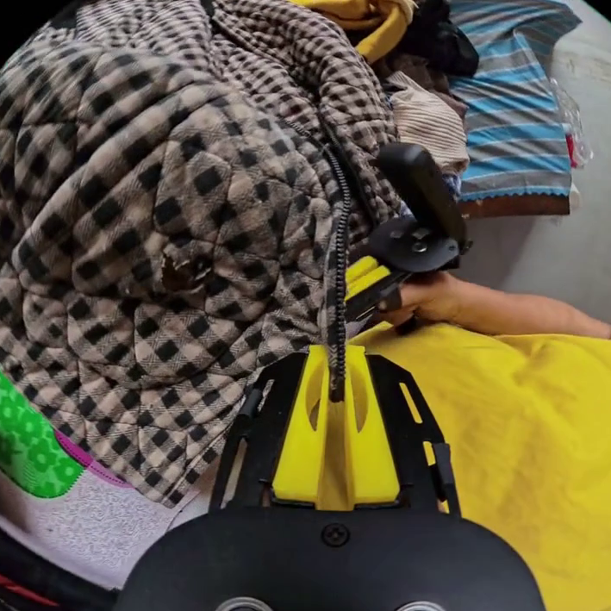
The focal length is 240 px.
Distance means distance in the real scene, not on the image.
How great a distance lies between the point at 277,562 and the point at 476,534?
0.159 feet

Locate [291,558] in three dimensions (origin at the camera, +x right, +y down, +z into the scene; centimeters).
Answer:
(-0.5, 5.3, 3.3)

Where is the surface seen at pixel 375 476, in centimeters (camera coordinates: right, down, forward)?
(2.0, 4.9, 5.6)

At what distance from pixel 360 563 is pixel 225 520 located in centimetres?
3.4

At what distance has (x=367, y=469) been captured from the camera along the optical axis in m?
0.059

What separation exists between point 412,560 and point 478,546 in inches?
0.71

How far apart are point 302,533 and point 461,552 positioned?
0.127ft

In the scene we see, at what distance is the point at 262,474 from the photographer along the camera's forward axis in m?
0.059

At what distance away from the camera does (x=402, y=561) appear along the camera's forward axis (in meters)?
0.029

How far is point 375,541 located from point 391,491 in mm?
19

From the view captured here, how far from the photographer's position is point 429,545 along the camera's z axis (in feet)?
0.102

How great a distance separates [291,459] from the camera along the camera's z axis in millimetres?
64

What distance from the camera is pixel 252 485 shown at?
5.6 centimetres

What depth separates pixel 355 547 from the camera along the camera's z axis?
3.4cm

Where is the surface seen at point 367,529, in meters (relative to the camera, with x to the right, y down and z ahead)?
(0.013, 0.050, 0.038)

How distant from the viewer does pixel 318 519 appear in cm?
4.1

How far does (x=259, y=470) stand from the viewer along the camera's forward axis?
0.197 feet
